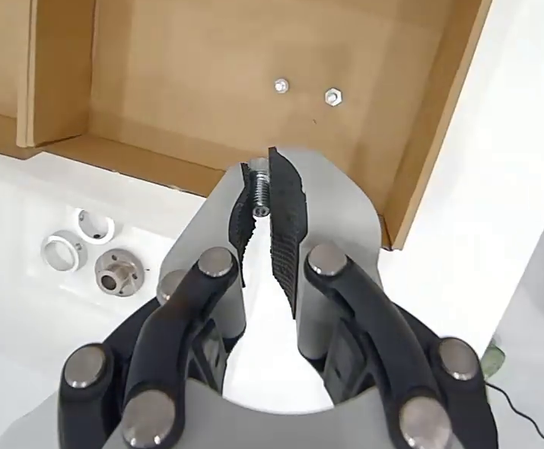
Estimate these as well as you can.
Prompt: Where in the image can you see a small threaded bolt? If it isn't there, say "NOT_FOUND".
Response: (258, 191)

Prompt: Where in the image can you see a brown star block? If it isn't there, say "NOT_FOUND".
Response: NOT_FOUND

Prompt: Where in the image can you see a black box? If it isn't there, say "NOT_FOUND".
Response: NOT_FOUND

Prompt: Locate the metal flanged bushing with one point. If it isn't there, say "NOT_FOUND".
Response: (116, 271)

